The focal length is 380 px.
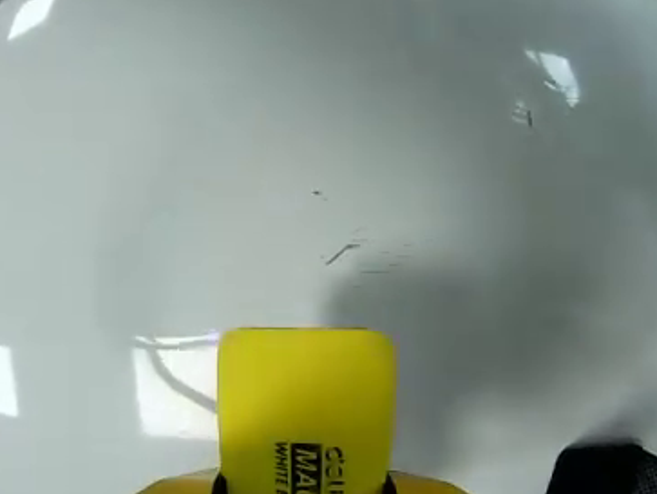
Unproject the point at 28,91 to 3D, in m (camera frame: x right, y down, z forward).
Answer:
(-0.217, -0.130, 0.203)

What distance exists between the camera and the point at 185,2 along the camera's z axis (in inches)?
7.93

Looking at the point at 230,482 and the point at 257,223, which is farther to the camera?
the point at 257,223

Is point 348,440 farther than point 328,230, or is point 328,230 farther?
point 328,230

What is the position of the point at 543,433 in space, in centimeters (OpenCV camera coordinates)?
(11.6, 9.2, 15.9)

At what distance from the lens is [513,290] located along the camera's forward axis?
17.0cm

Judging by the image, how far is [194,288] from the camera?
0.177m

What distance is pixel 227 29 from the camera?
0.196m

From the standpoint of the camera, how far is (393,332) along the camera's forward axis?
170mm

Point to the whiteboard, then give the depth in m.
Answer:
[348, 67], 0.188 m

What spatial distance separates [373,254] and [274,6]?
160mm

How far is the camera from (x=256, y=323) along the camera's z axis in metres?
0.173

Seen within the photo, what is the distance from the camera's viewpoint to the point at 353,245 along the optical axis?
17.6cm

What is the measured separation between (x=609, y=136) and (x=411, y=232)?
145 mm

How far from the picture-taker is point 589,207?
0.568 feet

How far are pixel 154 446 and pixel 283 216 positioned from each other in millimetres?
139

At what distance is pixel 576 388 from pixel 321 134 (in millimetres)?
186

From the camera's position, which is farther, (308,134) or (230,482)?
(308,134)
